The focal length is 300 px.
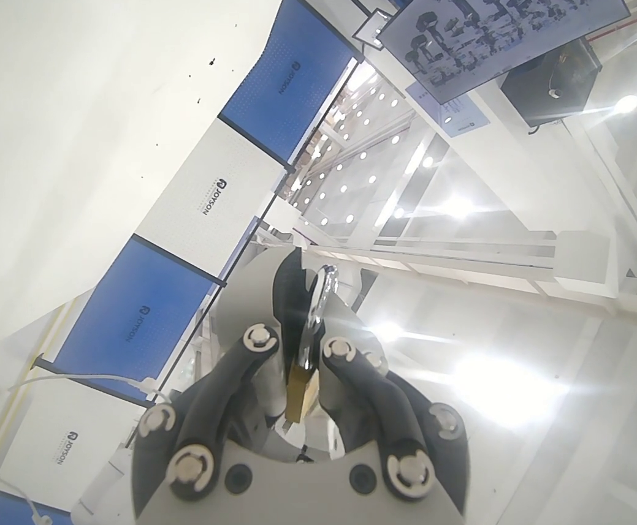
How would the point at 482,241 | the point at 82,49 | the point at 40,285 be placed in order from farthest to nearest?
1. the point at 482,241
2. the point at 40,285
3. the point at 82,49

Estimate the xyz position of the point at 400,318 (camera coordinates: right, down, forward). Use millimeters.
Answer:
(1543, 1068, 5558)

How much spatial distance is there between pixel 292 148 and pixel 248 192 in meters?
0.634

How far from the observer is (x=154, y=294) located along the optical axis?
2.841 m

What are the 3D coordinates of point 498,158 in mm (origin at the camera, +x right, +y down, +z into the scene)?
(1881, -1084, 3126)

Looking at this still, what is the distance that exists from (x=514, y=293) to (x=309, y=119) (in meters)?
3.615

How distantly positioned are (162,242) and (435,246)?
439.6cm

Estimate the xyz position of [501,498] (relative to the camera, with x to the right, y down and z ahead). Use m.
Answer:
(2.140, 2.736, 3.168)

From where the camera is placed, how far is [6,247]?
0.186m

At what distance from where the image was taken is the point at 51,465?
9.072 feet

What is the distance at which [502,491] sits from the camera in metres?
3.197

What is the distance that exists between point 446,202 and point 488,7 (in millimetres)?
4050

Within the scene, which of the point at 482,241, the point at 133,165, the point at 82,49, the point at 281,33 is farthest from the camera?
the point at 482,241

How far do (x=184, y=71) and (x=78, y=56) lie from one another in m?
0.192

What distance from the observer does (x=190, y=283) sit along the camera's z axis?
9.648 ft

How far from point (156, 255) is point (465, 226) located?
179.76 inches

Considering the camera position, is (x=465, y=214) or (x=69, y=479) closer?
(x=69, y=479)

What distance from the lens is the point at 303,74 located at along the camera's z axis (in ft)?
9.279

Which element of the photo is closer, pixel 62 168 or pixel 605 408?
pixel 62 168

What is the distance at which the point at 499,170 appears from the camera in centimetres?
326.8

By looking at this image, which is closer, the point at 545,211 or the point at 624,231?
the point at 624,231

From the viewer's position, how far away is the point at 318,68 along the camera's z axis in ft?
9.318

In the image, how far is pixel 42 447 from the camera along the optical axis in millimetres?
2725
